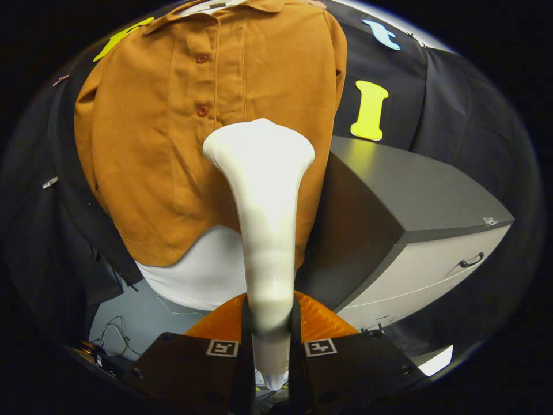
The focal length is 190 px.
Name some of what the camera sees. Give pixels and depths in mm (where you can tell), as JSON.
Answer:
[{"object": "white form", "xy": [199, 276], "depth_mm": 302}, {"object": "dark handle", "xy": [471, 261]}, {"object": "orange-brown buttoned shirt", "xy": [159, 143], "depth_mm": 197}, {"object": "white garment steamer", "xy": [264, 213], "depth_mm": 115}, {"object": "grey cabinet", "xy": [406, 207], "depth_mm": 123}]

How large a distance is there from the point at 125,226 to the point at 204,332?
0.27m

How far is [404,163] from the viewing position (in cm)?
24.6

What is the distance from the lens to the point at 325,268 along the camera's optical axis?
23.4cm

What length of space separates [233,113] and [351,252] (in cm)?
21.8

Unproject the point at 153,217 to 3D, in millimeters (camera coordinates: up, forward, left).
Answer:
(-14, 238, 183)

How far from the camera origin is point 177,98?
0.17 m

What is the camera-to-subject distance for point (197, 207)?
0.24 meters

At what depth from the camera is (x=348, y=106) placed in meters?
0.58

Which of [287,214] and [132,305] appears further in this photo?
[132,305]

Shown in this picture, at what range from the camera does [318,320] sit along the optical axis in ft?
0.30

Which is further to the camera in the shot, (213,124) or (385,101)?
(385,101)

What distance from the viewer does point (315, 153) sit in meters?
0.23

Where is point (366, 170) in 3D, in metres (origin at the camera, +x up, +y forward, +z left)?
(0.045, 0.182, -0.095)

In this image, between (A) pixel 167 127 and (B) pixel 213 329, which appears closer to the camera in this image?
(B) pixel 213 329

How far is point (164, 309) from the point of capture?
0.99 metres

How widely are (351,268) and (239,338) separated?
13.2 cm

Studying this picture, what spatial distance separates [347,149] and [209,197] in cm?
21.1
